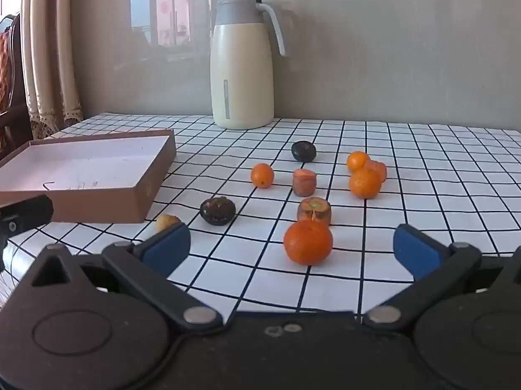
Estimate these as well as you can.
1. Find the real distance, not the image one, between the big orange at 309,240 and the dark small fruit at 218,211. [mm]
A straight line from the big orange at 309,240 to the dark small fruit at 218,211 would be 116 mm long.
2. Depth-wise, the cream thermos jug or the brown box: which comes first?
Between the cream thermos jug and the brown box, the lens is nearest to the brown box.
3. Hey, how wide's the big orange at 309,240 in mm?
The physical width of the big orange at 309,240 comes out to 42 mm.
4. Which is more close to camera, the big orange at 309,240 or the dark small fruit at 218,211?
Looking at the big orange at 309,240 and the dark small fruit at 218,211, the camera sits closer to the big orange.
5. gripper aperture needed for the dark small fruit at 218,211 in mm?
Measured across, the dark small fruit at 218,211 comes to 40 mm.
